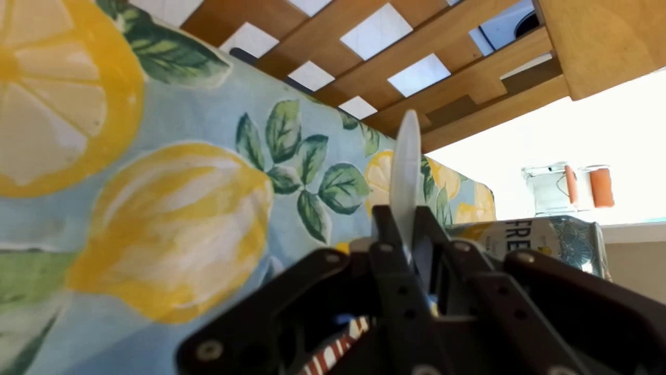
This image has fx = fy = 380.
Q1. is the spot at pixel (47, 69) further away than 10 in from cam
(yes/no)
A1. No

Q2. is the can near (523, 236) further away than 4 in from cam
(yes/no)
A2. Yes

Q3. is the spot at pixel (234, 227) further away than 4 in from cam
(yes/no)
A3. Yes

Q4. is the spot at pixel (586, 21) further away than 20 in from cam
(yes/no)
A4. No

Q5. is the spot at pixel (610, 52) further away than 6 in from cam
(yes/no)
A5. Yes

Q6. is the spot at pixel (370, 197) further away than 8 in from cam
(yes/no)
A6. Yes

